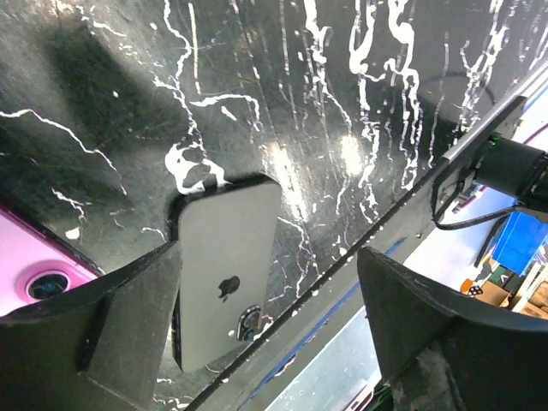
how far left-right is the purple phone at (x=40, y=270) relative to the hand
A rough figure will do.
left by 9cm
